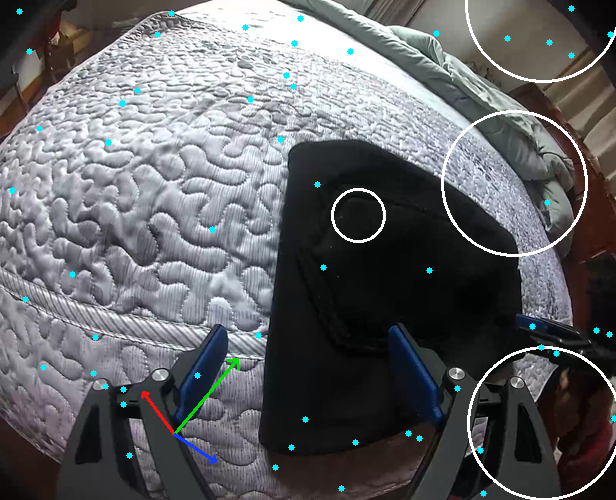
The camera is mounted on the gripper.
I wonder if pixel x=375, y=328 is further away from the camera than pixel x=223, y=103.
no
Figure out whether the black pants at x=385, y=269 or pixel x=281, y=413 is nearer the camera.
pixel x=281, y=413
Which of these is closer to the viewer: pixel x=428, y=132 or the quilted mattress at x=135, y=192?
the quilted mattress at x=135, y=192
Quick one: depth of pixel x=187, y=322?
126 mm
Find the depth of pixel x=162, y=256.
132 mm
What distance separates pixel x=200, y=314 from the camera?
131 mm
